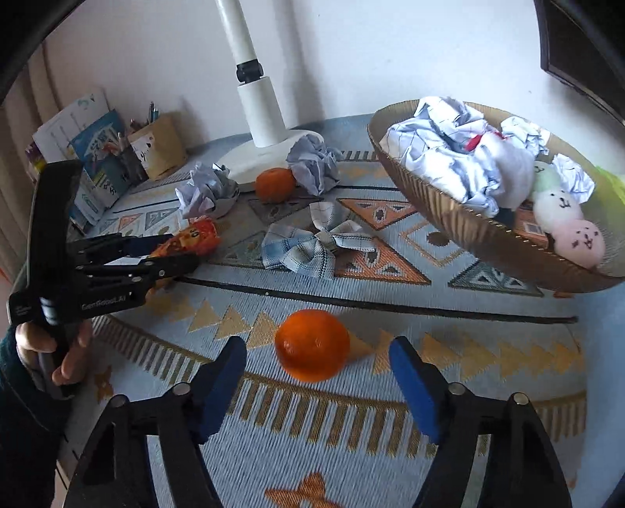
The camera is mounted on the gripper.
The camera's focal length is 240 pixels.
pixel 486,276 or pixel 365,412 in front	Pixel 365,412
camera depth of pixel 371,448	3.9 inches
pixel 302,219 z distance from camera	8.3 inches
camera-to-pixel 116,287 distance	4.5 inches
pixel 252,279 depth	7.1 inches
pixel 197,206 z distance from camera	8.5 inches
